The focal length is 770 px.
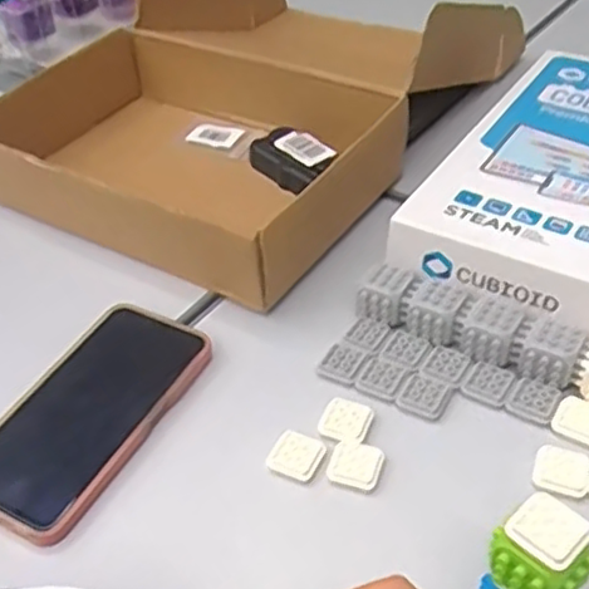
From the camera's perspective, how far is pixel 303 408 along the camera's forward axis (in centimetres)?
47.1

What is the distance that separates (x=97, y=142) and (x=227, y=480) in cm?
41.2

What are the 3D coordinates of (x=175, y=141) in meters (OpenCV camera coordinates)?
(-0.110, -0.141, 0.709)

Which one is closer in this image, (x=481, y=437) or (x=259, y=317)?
(x=481, y=437)

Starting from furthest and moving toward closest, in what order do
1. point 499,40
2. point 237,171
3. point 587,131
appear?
point 499,40
point 237,171
point 587,131

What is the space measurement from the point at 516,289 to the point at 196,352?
20.8cm

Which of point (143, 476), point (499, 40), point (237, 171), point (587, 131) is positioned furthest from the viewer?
point (499, 40)

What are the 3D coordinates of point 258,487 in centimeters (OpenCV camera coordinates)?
(-2.1, 11.0, 43.3)

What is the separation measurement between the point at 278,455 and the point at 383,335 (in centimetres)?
11.5

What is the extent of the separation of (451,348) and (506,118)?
212mm

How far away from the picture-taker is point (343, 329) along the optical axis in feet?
1.69

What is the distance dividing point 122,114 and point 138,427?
393 millimetres

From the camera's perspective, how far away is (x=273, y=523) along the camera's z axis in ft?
1.37

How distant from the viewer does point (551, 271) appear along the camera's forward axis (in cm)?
47.4

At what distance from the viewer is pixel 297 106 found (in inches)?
26.02

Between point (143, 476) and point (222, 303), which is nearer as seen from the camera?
point (143, 476)

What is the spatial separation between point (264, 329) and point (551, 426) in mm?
193

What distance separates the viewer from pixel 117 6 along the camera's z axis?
887 mm

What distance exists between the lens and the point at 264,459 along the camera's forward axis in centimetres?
44.5

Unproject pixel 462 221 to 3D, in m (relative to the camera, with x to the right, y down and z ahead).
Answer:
(0.109, -0.047, 0.507)

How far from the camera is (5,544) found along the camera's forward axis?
0.41 meters

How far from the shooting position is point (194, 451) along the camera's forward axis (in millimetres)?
450

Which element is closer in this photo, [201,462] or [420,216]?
[201,462]
